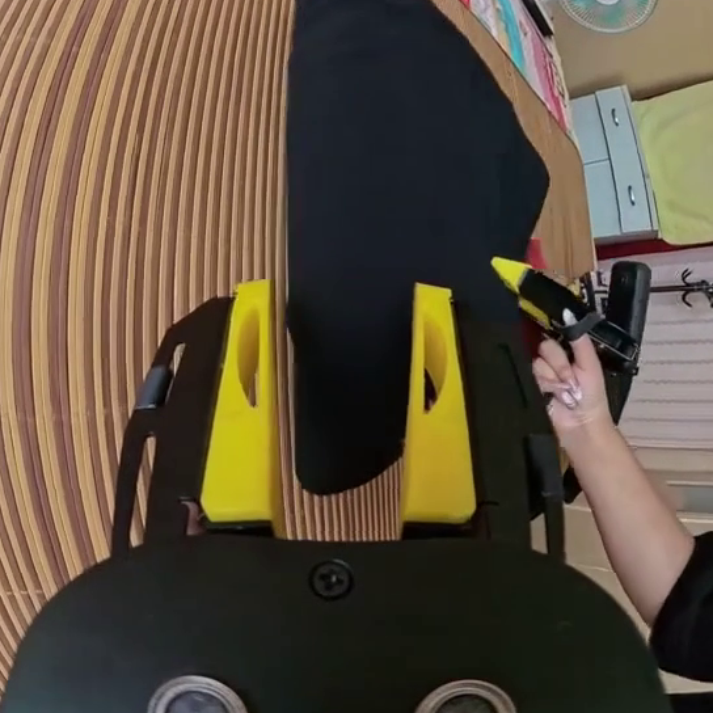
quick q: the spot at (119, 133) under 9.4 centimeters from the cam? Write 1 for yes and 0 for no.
0

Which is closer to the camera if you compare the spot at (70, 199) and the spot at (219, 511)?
the spot at (219, 511)

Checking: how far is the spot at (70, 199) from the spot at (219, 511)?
about 16 centimeters

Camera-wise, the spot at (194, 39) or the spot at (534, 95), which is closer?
the spot at (194, 39)

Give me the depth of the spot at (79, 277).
about 14 centimeters

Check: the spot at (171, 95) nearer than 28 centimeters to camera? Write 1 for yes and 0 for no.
1

